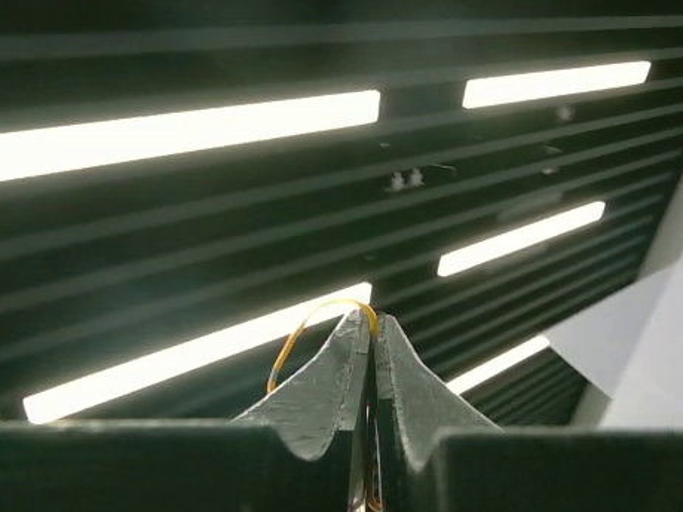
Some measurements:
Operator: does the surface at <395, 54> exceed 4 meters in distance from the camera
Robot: no
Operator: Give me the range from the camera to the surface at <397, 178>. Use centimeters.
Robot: 218.3
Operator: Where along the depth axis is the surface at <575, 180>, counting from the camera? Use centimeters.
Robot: 288.8
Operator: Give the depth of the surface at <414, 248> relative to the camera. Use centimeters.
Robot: 242.9
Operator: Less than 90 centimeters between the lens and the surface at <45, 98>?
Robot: no
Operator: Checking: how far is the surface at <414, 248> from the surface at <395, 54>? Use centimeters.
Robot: 85.4
